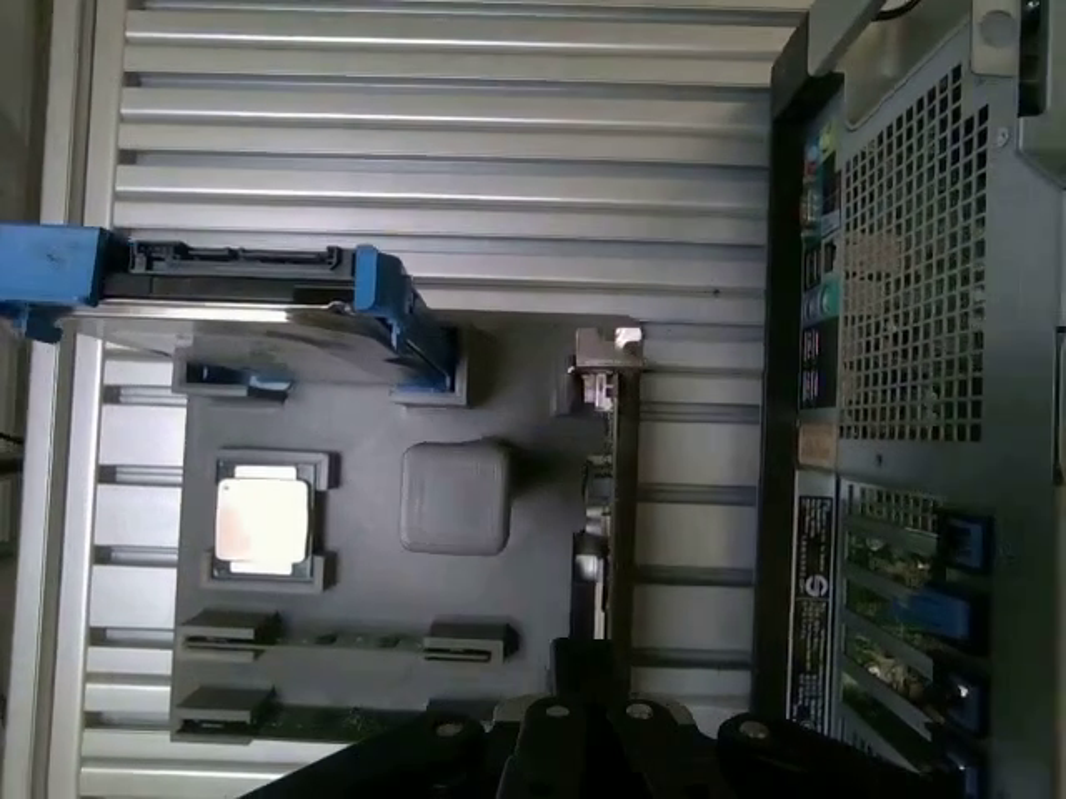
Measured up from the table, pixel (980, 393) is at 14 cm.
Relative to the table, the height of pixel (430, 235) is 0 cm.
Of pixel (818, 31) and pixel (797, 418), pixel (797, 418) is lower.
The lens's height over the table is 32 cm.
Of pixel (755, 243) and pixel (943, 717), pixel (943, 717) is higher.
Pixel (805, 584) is 2 cm above the table.
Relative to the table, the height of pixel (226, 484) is 2 cm.
